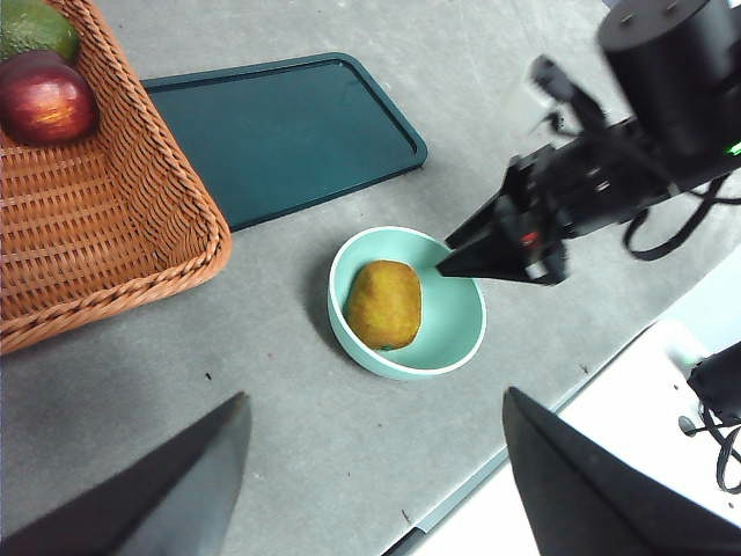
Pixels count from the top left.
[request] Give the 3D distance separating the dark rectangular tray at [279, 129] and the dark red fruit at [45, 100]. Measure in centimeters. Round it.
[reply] 19 centimeters
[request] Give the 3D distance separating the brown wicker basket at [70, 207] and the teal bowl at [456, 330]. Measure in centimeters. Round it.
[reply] 29 centimeters
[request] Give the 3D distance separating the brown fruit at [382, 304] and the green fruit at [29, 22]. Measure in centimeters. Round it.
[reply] 31 centimeters
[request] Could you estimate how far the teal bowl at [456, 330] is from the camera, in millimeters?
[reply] 401 millimeters
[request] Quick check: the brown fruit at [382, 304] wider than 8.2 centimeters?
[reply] No
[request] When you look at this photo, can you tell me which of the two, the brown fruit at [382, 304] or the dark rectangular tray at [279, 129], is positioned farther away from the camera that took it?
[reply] The dark rectangular tray
